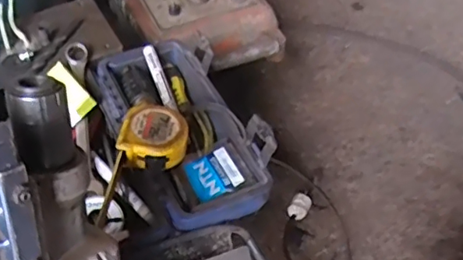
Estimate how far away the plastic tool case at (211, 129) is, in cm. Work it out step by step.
Edges: (141, 47), (235, 220)
Real size ≈ 23.2 cm
Apparent size = √((235 - 141)² + (220 - 47)²) = 197 px
Focal length ≈ 550 px
Depth = focal length × real size / apparent size = 550 × 23.2 / 197 = 64.8 cm
